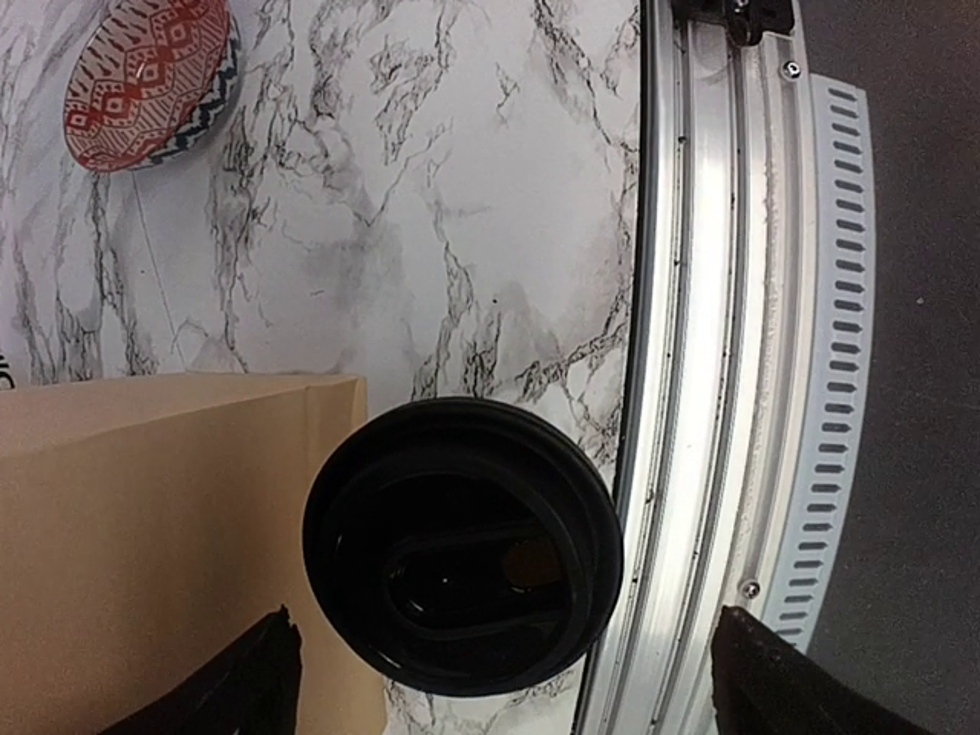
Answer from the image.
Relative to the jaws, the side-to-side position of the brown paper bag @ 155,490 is 81 millimeters left.
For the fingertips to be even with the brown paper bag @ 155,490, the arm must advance 17 millimeters.
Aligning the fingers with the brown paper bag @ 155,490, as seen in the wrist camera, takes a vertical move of 22 millimeters up.
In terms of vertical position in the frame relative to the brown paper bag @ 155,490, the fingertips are further down.
